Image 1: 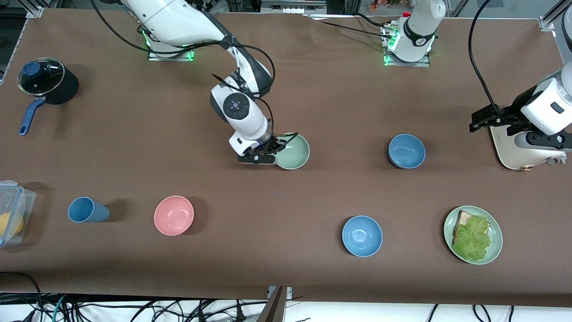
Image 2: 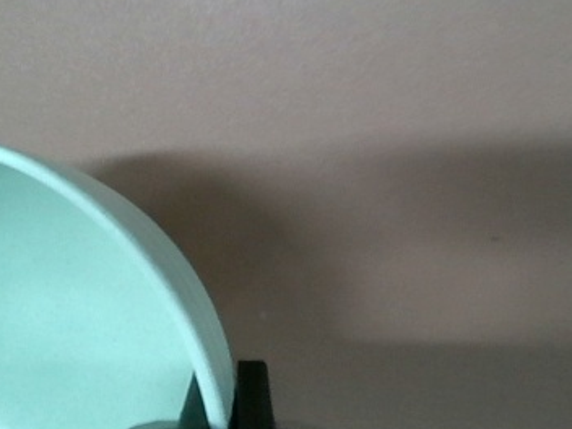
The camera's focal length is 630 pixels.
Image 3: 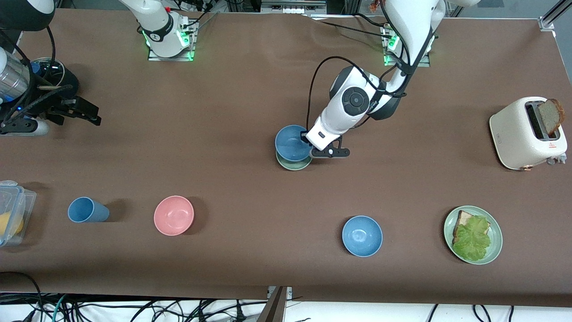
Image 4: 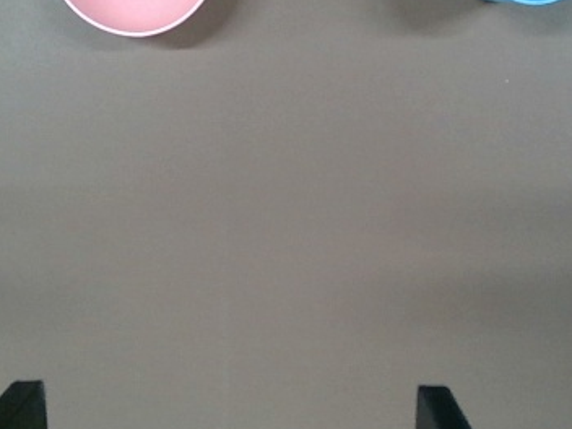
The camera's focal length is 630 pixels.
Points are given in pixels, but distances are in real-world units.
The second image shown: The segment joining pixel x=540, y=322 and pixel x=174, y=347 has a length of 105 mm.
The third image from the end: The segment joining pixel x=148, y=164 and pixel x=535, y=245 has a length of 119 mm.
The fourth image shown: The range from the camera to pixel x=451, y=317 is 575 mm.
